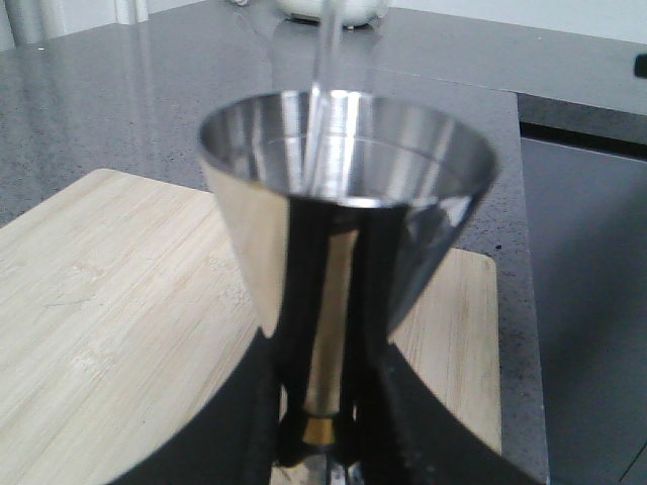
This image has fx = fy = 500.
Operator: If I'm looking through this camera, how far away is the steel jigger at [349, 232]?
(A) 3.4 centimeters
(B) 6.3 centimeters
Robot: (B)
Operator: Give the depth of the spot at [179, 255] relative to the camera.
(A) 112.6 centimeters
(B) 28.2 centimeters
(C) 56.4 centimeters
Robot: (B)
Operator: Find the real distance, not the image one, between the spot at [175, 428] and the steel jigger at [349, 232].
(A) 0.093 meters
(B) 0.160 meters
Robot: (B)
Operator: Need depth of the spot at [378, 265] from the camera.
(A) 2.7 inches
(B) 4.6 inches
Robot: (A)
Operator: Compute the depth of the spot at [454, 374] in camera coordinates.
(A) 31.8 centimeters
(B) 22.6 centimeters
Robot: (B)
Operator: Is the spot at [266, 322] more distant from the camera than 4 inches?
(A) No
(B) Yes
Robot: (A)
